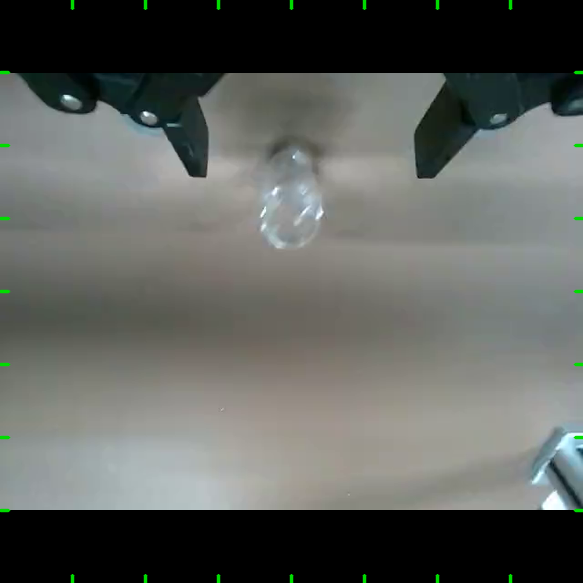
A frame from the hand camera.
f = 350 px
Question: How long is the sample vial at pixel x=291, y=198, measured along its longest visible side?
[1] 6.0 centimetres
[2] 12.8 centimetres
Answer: [1] 6.0 centimetres

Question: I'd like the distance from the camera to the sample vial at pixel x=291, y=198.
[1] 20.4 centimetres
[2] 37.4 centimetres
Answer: [1] 20.4 centimetres

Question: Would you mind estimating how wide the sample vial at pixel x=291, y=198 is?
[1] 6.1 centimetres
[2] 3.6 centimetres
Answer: [2] 3.6 centimetres

